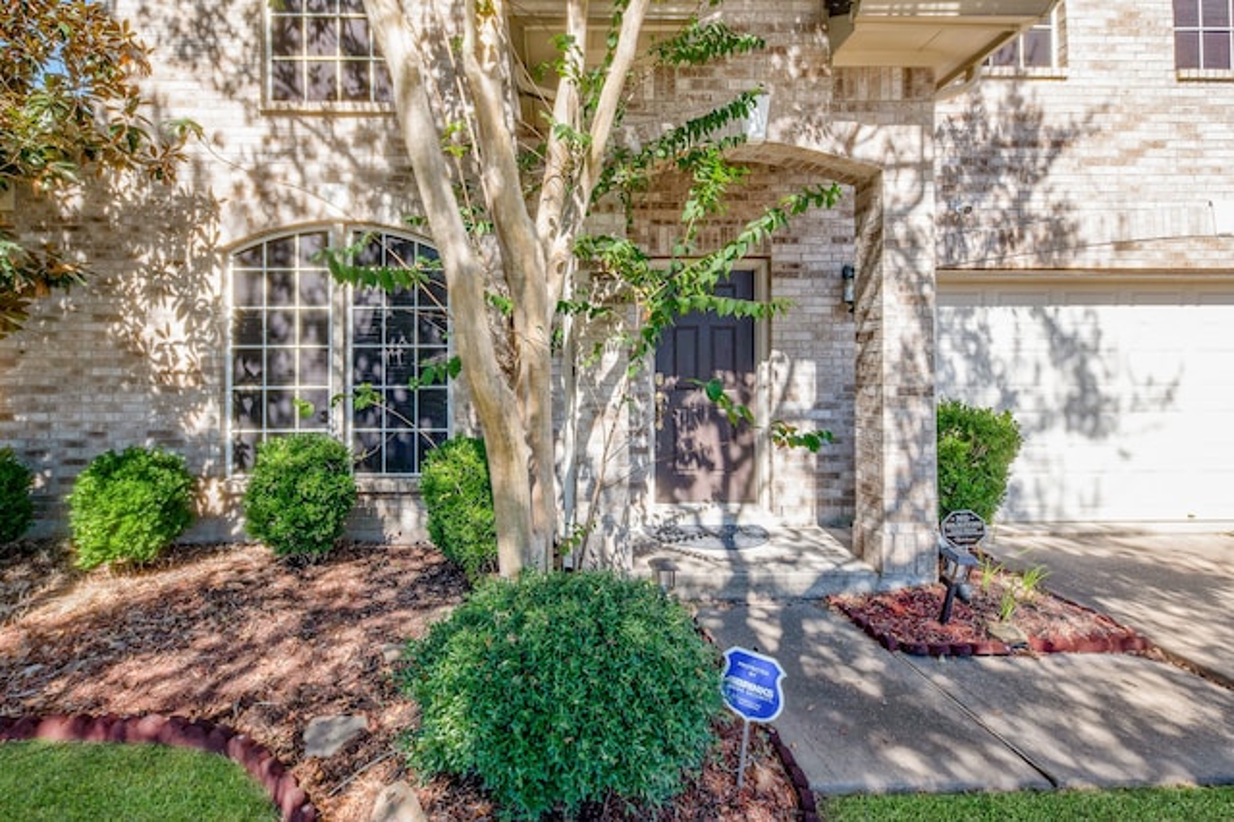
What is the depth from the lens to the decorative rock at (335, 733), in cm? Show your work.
Edges: (302, 735), (367, 729)
True size across the line of sight ≈ 28.8 cm
Size in pixels = √((367 − 302)² + (735 − 729)²) = 65 px
Focal length ≈ 640 px
Depth = focal length × true size / size in pixels = 640 × 28.8 / 65 = 283.6 cm
